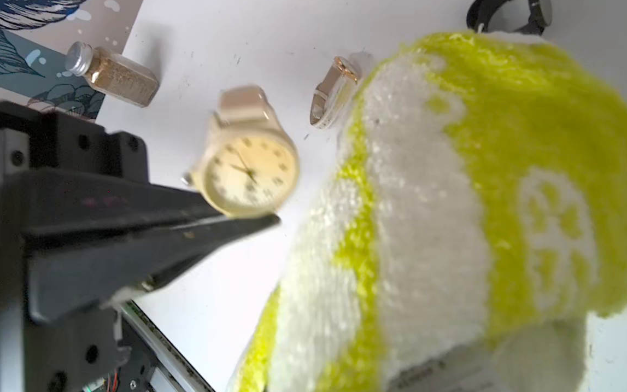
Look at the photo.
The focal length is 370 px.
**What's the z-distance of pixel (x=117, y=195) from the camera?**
around 0.123 m

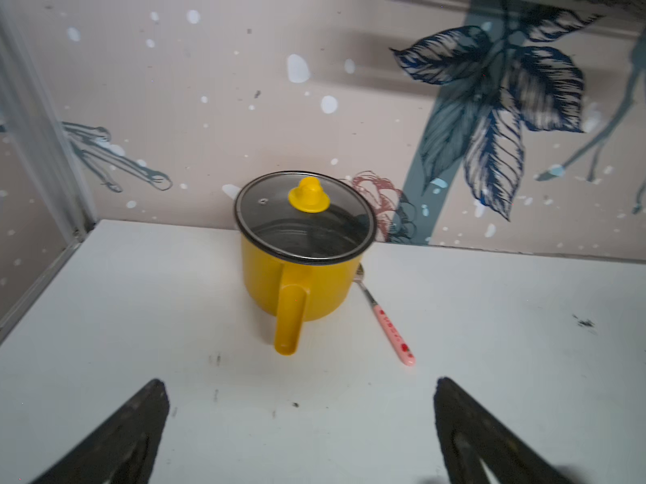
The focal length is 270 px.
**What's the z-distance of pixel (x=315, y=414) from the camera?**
around 0.288 m

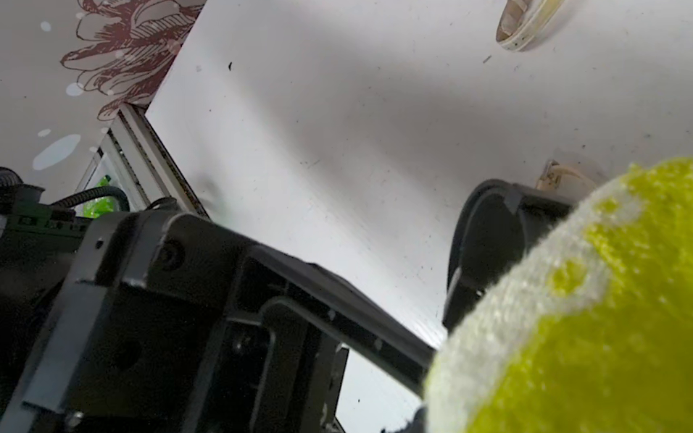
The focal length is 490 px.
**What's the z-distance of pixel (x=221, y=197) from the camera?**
around 0.570 m

